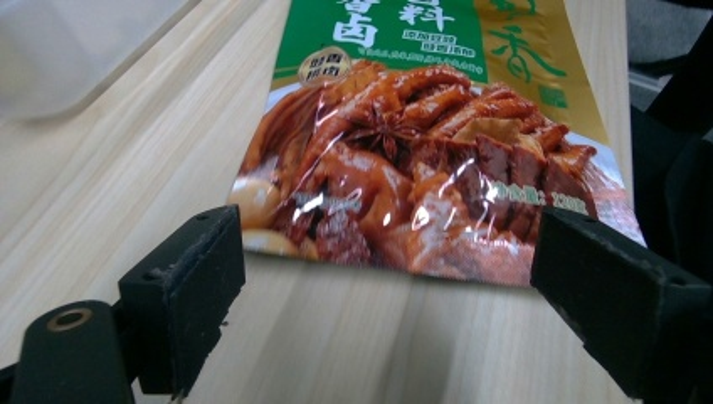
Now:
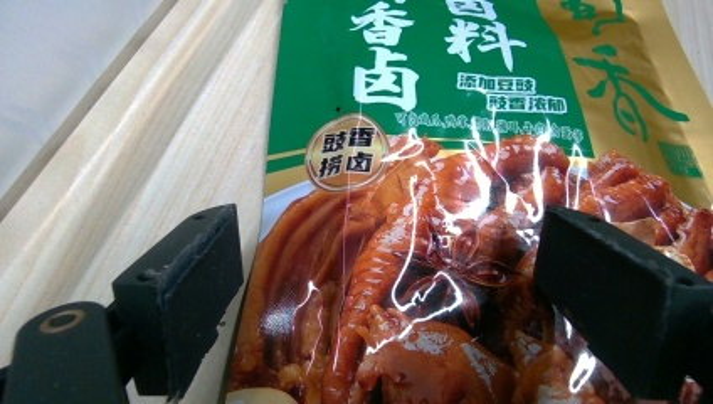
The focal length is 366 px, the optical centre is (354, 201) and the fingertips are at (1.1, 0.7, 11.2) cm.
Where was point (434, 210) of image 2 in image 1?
[376, 98]
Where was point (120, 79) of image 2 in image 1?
[182, 22]
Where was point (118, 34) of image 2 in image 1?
out of view
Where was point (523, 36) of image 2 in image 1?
[454, 14]
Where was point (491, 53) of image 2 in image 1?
[429, 22]
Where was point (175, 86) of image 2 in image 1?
[218, 28]
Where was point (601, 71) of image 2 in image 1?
[505, 40]
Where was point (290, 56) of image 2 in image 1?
[295, 14]
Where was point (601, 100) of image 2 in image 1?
[500, 56]
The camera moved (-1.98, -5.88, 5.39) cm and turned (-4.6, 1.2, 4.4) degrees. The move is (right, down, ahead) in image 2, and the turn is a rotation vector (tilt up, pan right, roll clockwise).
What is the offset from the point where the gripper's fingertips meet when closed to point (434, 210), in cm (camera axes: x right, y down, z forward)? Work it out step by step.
Match in image 1: (376, 98)
Lens distortion: small
Without the rotation = (376, 98) rotated by (4.6, -1.2, -4.4) degrees = (359, 64)
Shift in y = 64 - 210 = -146 px
Pixels from centre = 64 - 201 = -137 px
Depth = (focal length * move down - pixels from centre * move ahead) / shift = (366 * (-5.88) - (-137) * 5.39) / (-146) = (-2152.08 - (-738.43)) / (-146) = -1413.65 / (-146) = 9.7 cm
Right of the camera = (x - centre x) * depth / focal length = (434 - 354) * 9.7 / 366 = 2.1 cm
Down from the camera = (y - centre y) * depth / focal length = (210 - 201) * 9.7 / 366 = 0.2 cm
From the fingertips = (right, down, depth) - fingertips = (2.1, 0.2, 9.7) - (1.1, 0.7, 11.2) = (1.0, -0.5, -1.5) cm
Between the fingers? yes
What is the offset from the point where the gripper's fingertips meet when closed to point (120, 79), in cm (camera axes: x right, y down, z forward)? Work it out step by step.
Match in image 1: (182, 22)
Lens distortion: small
Without the rotation = (182, 22) rotated by (4.6, -1.2, -4.4) degrees = (150, -3)
Shift in y = -3 - 79 = -82 px
Pixels from centre = -3 - 201 = -204 px
Depth = (focal length * move down - pixels from centre * move ahead) / shift = (366 * (-5.88) - (-204) * 5.39) / (-82) = (-2152.08 - (-1099.56)) / (-82) = -1052.52 / (-82) = 12.8 cm
Right of the camera = (x - centre x) * depth / focal length = (120 - 354) * 12.8 / 366 = -8.2 cm
Down from the camera = (y - centre y) * depth / focal length = (79 - 201) * 12.8 / 366 = -4.3 cm
From the fingertips = (right, down, depth) - fingertips = (-8.2, -4.3, 12.8) - (1.1, 0.7, 11.2) = (-9.3, -5.0, 1.6) cm
Between the fingers? no
